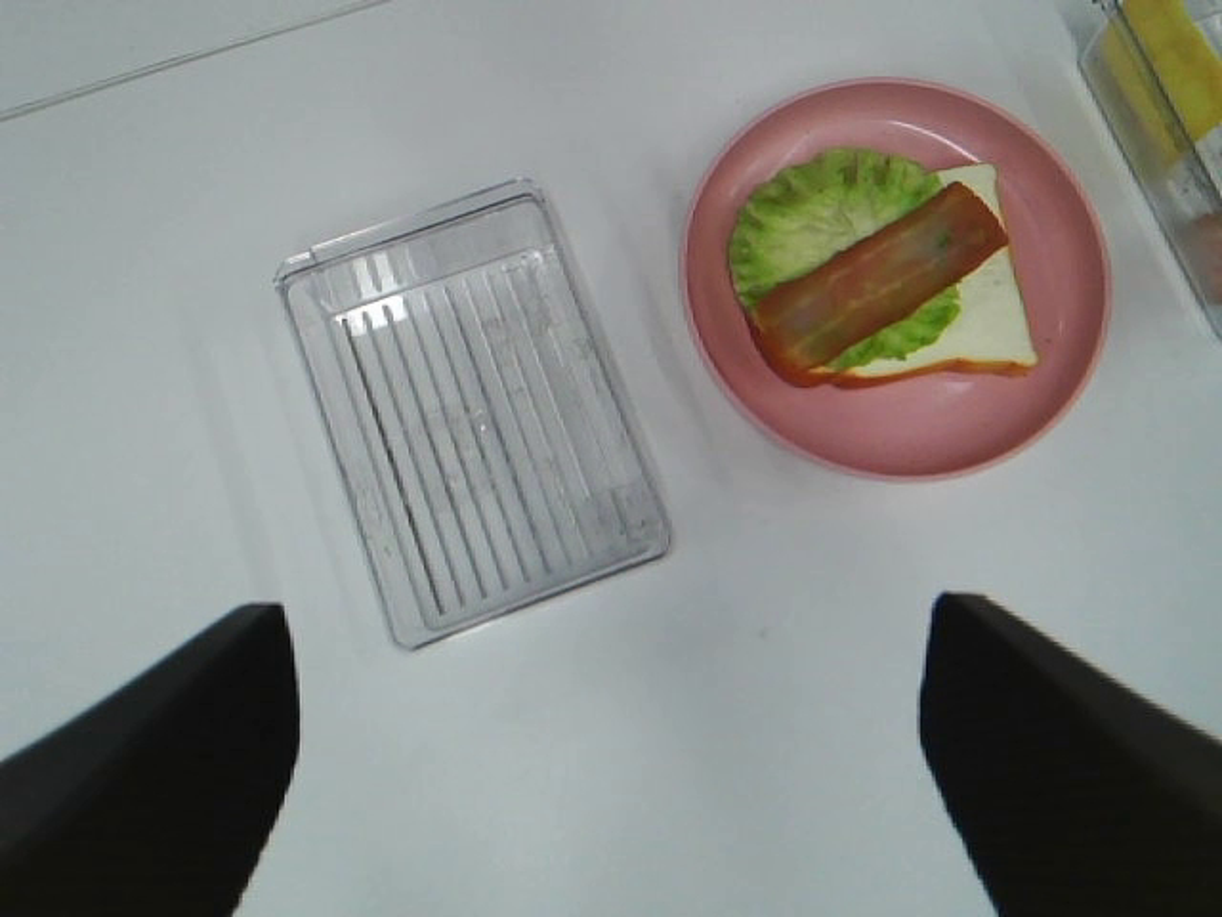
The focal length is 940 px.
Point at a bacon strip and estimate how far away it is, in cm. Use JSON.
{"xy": [871, 285], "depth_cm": 46.0}
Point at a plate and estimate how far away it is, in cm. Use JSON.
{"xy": [940, 425], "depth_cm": 47.1}
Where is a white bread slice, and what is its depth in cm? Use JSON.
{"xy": [986, 339], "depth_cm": 46.1}
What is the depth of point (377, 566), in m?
0.46
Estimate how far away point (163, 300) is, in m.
0.49
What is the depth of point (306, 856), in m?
0.43
